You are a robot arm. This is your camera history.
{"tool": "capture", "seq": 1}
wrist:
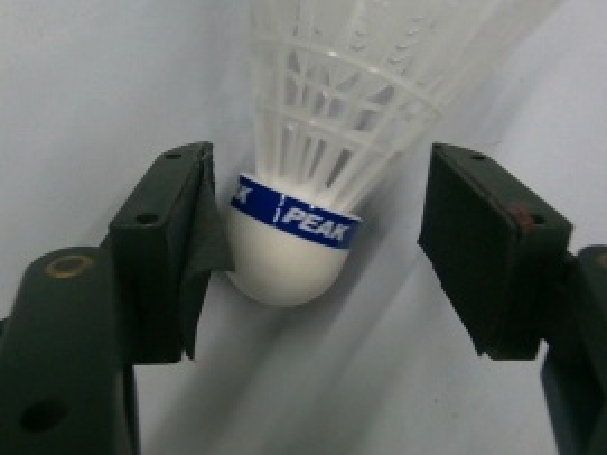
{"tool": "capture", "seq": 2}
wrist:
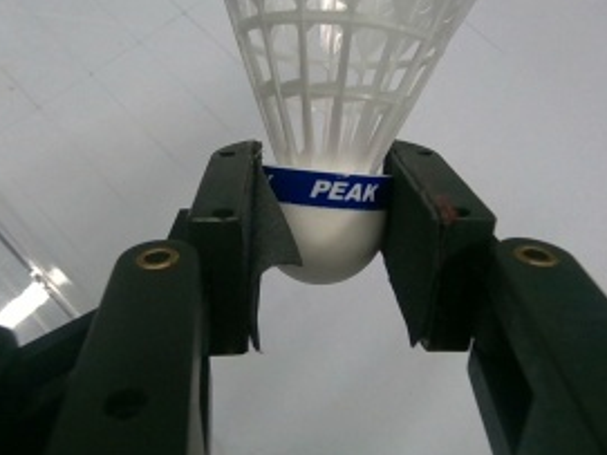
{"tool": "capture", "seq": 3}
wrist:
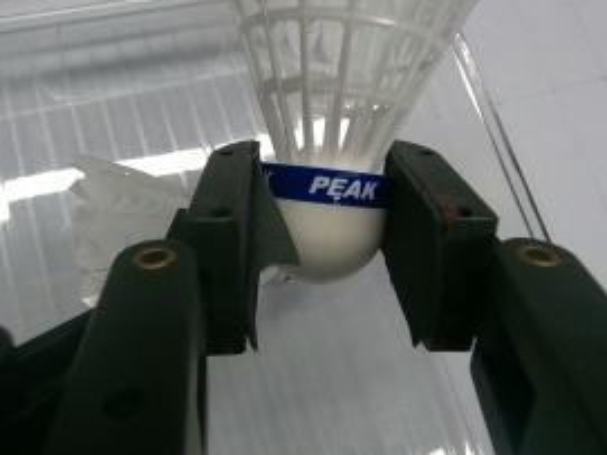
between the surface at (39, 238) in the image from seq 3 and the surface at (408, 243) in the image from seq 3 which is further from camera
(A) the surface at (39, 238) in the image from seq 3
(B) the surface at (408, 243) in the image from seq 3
A
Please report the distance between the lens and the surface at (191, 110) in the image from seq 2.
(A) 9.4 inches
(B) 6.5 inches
A
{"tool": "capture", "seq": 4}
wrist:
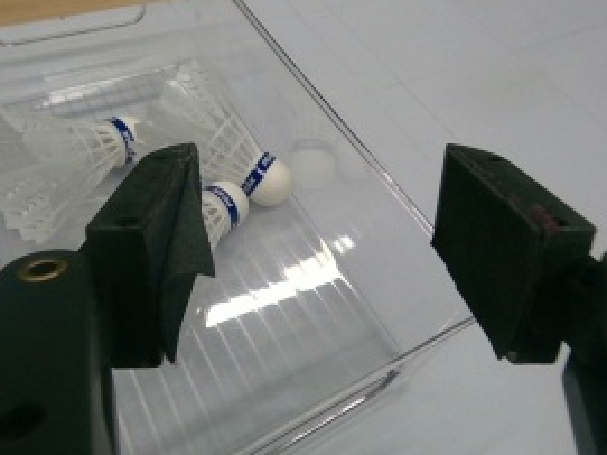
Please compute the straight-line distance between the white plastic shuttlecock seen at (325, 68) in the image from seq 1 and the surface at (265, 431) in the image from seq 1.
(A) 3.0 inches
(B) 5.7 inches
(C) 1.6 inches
A
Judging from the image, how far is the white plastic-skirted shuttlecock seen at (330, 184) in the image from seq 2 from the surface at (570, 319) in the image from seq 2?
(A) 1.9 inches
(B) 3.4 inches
A
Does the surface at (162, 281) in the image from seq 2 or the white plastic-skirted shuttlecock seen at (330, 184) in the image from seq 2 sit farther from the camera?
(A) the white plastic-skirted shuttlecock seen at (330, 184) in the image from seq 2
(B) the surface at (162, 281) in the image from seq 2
A
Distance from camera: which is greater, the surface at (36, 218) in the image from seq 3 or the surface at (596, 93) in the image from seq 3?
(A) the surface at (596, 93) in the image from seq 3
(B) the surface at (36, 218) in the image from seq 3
A
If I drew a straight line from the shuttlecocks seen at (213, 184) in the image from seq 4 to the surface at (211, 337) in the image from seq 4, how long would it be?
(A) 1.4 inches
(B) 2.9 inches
B
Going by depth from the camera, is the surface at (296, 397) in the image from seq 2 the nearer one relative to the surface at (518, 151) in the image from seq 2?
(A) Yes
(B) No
A
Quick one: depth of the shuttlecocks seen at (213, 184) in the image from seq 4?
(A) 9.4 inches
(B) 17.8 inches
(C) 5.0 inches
A
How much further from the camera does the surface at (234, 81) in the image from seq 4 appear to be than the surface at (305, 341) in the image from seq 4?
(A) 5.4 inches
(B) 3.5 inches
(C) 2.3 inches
B
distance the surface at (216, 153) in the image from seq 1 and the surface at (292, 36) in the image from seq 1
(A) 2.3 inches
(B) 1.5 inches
B
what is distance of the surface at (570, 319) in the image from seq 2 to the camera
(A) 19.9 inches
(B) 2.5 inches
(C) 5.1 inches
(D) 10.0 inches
B
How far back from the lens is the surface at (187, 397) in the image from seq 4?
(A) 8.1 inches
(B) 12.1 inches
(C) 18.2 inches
A
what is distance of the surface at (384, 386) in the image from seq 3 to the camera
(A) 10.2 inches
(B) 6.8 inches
B
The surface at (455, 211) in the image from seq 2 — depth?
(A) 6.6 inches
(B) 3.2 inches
B
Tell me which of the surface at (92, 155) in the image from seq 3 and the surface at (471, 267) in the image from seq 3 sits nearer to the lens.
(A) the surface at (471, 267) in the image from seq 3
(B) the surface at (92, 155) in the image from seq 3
A
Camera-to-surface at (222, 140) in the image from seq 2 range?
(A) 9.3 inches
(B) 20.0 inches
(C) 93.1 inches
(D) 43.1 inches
A
